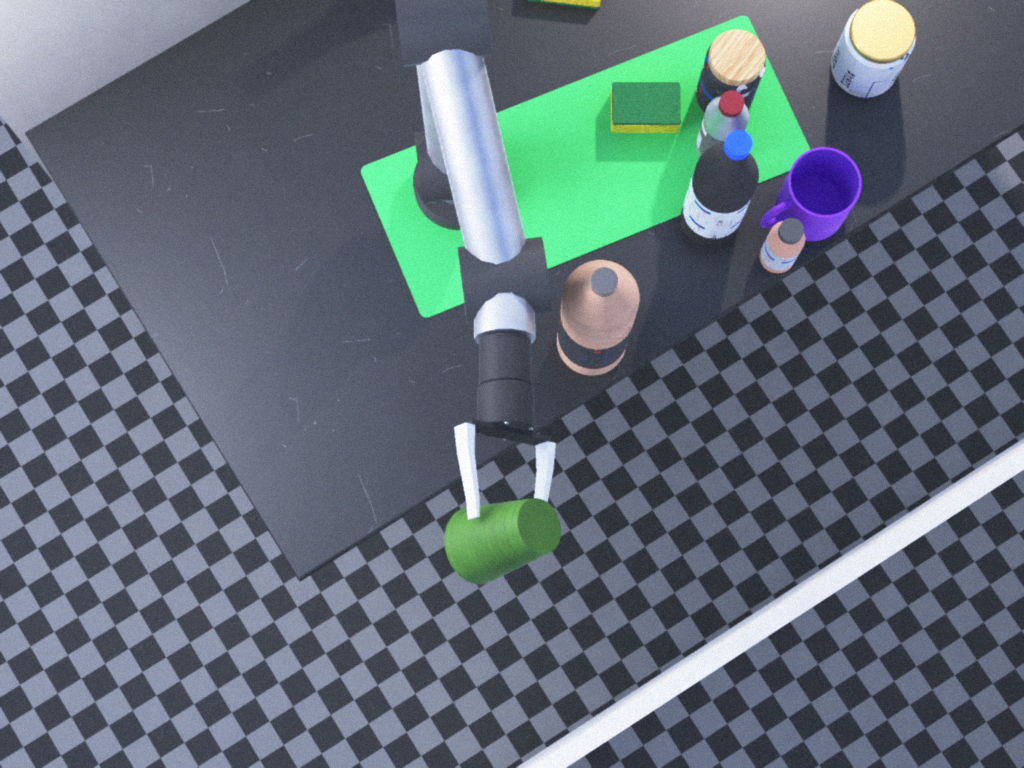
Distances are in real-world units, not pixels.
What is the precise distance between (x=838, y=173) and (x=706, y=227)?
0.194 metres

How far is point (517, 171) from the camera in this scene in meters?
2.385

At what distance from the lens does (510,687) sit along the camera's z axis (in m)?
3.062

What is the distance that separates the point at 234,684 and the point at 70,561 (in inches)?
13.62

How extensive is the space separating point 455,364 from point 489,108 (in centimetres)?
43.4

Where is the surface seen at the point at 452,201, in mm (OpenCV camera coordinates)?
(-75, -229, 2327)

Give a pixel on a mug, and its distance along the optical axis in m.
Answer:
(817, 193), 2.378 m

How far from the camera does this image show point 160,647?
3.073 m

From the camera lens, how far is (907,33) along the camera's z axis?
228.8 centimetres

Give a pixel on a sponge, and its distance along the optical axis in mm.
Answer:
(645, 107), 2363 mm

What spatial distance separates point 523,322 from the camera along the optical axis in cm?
203.7

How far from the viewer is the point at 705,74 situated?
2.300 meters

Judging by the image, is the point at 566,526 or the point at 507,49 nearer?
the point at 507,49

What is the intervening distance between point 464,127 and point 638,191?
0.443 m

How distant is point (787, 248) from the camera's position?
7.432 ft

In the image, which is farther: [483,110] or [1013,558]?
[1013,558]

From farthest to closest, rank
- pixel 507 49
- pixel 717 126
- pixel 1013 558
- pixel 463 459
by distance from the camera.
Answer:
1. pixel 1013 558
2. pixel 507 49
3. pixel 717 126
4. pixel 463 459

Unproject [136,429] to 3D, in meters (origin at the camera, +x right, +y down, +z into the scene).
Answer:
(-0.637, 0.077, 3.144)

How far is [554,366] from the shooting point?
2.337 m
